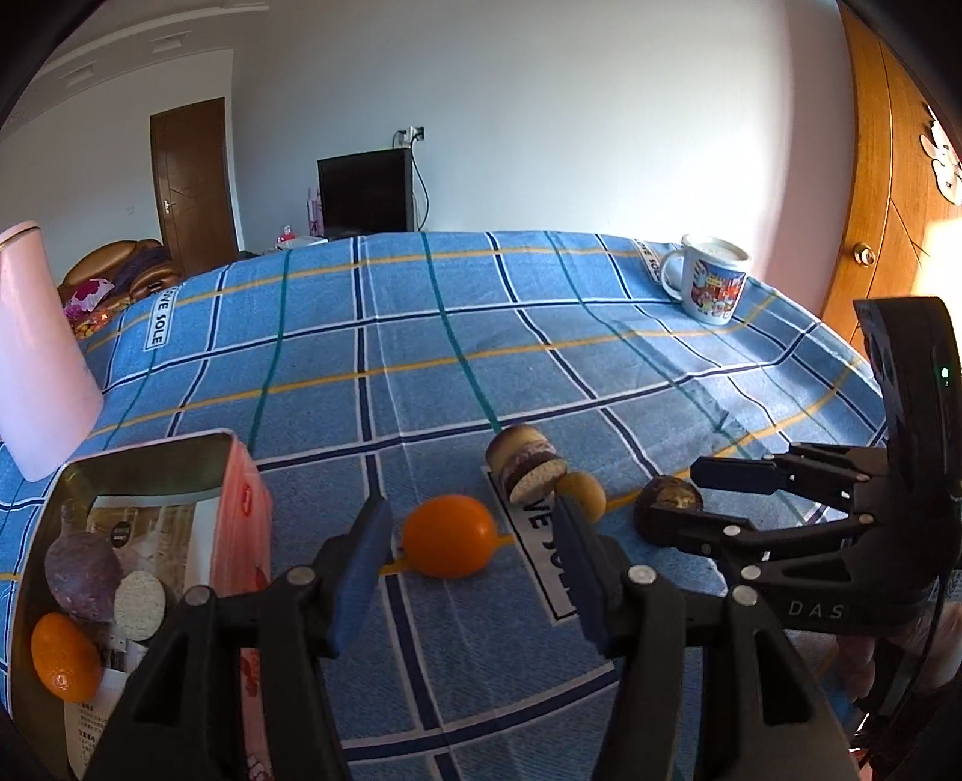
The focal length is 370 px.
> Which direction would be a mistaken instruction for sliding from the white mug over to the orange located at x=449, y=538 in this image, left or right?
right
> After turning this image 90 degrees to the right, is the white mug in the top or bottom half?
bottom
